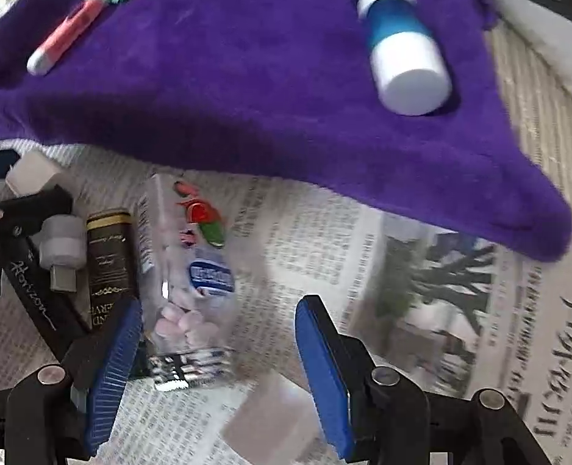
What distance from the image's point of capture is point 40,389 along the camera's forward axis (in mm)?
63

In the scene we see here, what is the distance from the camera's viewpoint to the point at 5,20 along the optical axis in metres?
0.186

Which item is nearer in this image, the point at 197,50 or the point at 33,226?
the point at 33,226

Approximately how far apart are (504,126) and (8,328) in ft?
0.815

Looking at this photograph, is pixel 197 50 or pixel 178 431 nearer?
pixel 178 431

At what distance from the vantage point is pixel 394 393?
0.076 metres

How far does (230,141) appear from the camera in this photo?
15.1 centimetres

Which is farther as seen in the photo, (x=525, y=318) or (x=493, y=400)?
(x=525, y=318)

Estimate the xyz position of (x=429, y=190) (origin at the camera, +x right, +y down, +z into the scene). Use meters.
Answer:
(0.060, -0.016, 0.147)

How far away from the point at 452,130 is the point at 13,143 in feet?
0.822

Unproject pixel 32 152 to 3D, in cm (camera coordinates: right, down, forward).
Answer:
(-12.5, -3.9, 15.3)

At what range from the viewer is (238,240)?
0.161m

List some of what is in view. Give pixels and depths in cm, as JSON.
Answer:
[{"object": "gold-and-black tube", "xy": [110, 269], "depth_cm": 14.5}, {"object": "black pen case", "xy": [37, 299], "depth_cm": 13.8}, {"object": "newspaper", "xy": [485, 312], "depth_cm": 14.7}]

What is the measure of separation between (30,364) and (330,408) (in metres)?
0.138

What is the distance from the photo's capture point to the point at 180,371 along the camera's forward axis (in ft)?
0.378

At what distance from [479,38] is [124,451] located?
0.855 ft

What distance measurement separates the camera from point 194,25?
0.209 metres

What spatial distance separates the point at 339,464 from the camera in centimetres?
12.6
